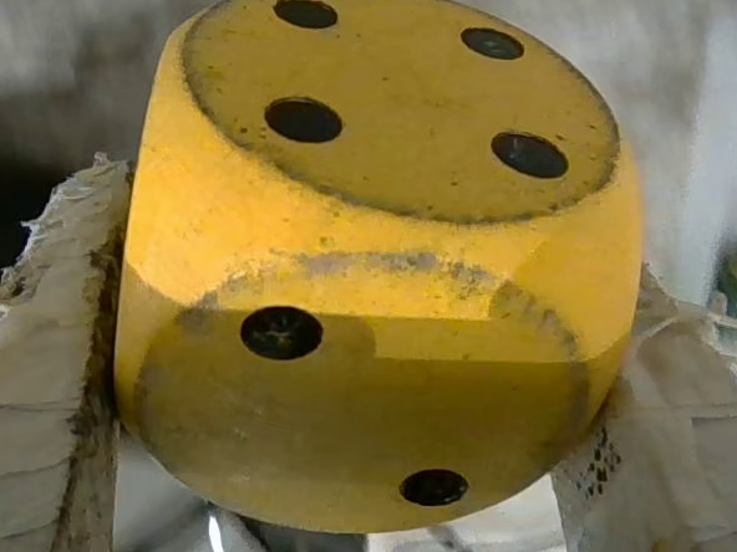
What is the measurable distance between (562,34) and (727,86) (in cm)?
10.6

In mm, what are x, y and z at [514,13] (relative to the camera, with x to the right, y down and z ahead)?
(81, -149, 461)

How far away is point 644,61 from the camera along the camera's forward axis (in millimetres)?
485

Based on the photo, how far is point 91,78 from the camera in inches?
19.18

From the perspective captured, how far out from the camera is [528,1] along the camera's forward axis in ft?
1.503

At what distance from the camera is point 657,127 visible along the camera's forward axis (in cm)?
51.8

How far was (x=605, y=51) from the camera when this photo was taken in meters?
0.481

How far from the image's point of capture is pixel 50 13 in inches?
17.89

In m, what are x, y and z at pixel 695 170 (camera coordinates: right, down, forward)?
(0.206, -0.068, 0.542)

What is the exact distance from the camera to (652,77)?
0.493m

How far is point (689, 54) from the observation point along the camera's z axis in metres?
0.483

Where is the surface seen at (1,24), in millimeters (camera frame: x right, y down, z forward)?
(-225, -155, 457)

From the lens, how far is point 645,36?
0.475 m
